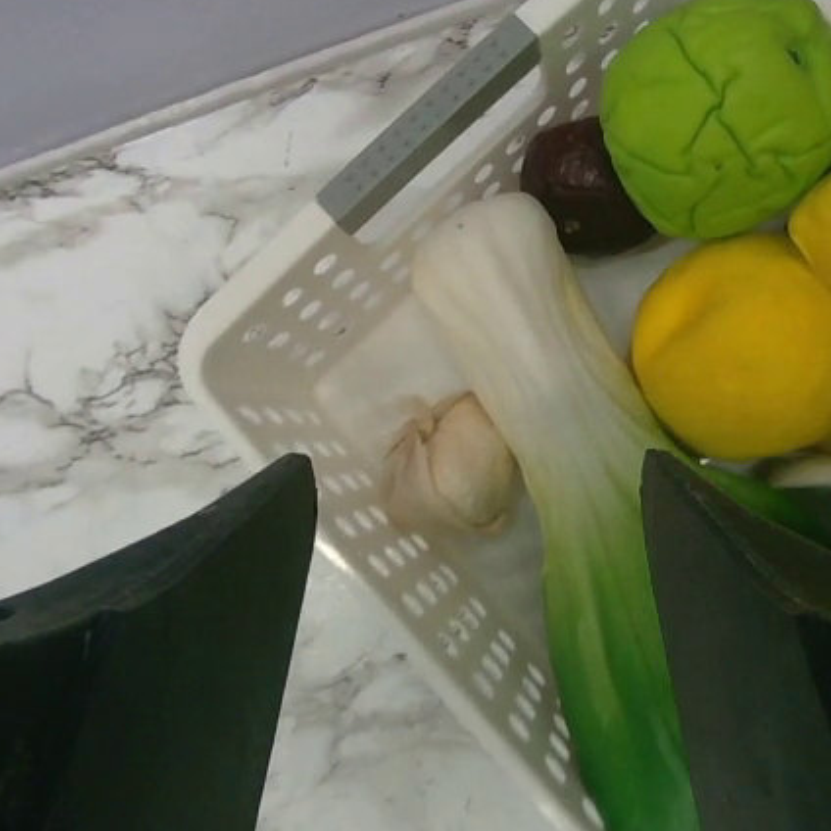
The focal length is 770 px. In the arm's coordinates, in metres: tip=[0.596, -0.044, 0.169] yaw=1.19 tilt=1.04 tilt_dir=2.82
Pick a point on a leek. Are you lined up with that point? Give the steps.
Leek: at (541, 402)
Going straight down, the gripper lands at: (520, 479)
Gap right in the picture ≈ 0.007 m
Gap up in the picture ≈ 0.023 m
Picture right, in the arm's axes = (cos(yaw), sin(yaw)) = (cos(1.19), sin(1.19)) = (0.372, 0.928)
Picture up, in the arm's axes = (-sin(yaw), cos(yaw)) = (-0.928, 0.372)
Move = gap right × picture right + gap up × picture up = 0.007 × (0.372, 0.928) + 0.023 × (-0.928, 0.372) = (-0.019, 0.015) m
Goal = tip + move = (0.596, -0.044) + (-0.019, 0.015) = (0.577, -0.029) m
Distance to move = √((-0.019)² + 0.015²) = 0.024 m
Lined up (within 0.02 m)? 0.024 ≥ 0.02, so no
